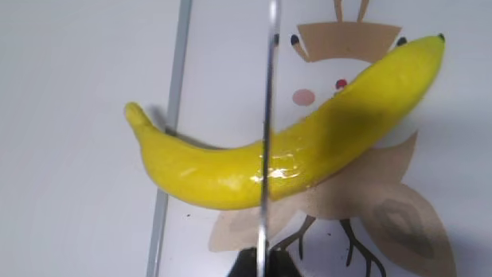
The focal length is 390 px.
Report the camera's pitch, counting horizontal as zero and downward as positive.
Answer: 73 degrees
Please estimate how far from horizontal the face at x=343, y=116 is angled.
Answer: 17 degrees
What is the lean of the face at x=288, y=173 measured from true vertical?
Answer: 79 degrees
